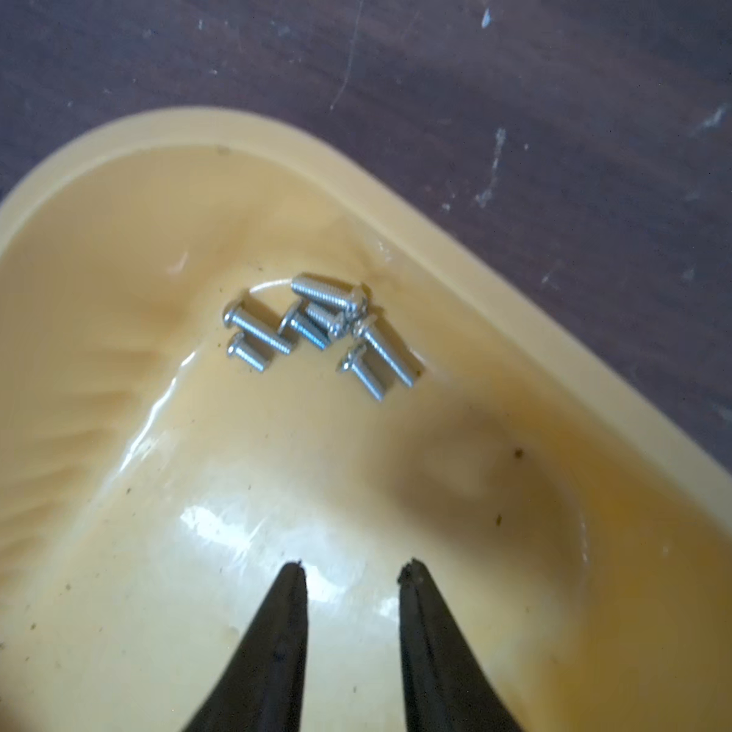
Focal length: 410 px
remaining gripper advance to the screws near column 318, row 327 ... 55 millimetres
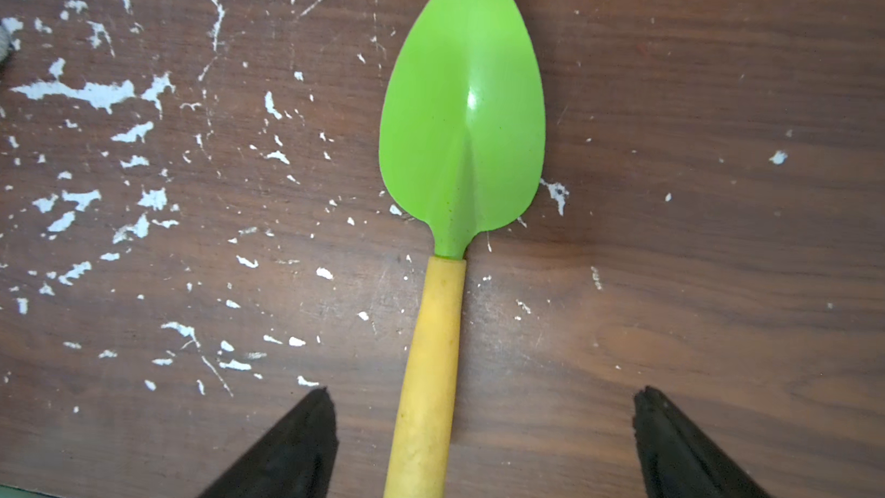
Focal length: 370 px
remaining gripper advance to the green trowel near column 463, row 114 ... 85 millimetres
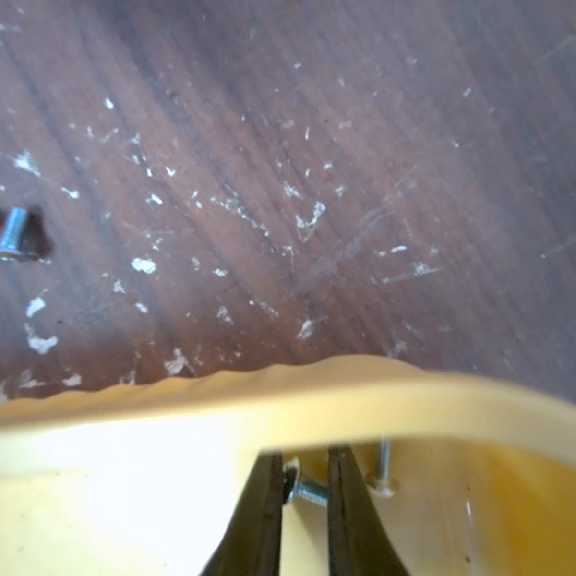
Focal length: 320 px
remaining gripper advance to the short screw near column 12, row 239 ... 29 millimetres
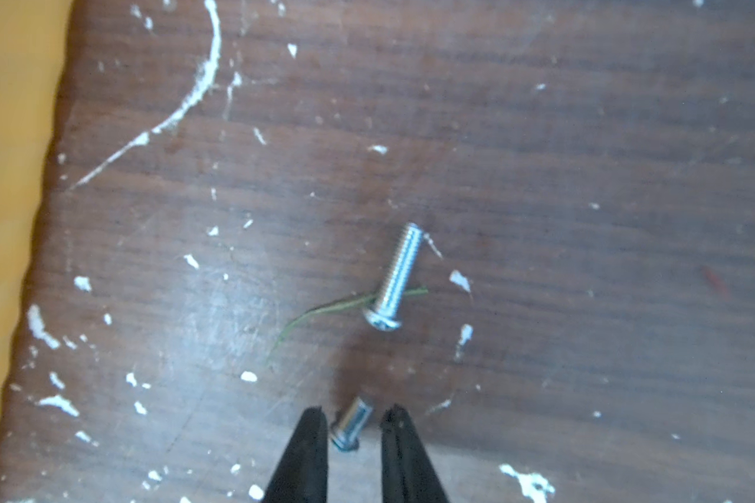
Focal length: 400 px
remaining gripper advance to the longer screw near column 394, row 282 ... 13 millimetres
